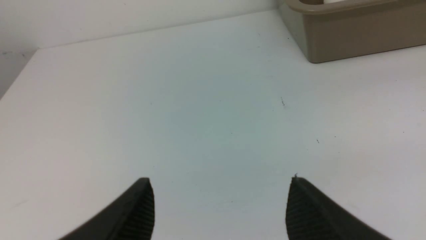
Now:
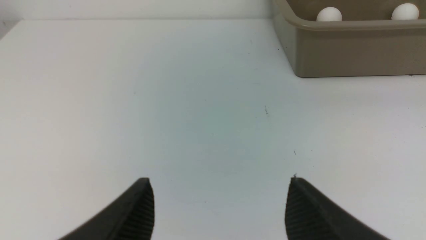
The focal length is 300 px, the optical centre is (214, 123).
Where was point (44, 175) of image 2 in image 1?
[76, 194]
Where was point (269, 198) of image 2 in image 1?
hidden
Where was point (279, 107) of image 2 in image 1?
[296, 96]
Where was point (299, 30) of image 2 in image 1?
[305, 16]
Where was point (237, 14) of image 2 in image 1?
[242, 10]
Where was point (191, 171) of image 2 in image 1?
[215, 173]
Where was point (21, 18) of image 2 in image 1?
[38, 48]
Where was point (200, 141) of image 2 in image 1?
[220, 142]
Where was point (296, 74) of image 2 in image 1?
[309, 61]
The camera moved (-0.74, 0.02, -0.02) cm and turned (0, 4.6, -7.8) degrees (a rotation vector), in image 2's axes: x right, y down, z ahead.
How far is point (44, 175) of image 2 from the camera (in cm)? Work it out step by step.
Match in image 1: (76, 194)
Lens distortion: small
With the camera's turn undone = (76, 194) rotated by (0, -4.6, 7.8) degrees = (37, 175)
Parallax in x = 37 − 44 = -7 px, too small to triangulate
Estimated depth ≈ 29.4 cm
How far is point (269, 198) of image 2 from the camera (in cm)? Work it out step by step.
Match in image 1: hidden, so can't triangulate
Estimated depth ≈ 27.8 cm
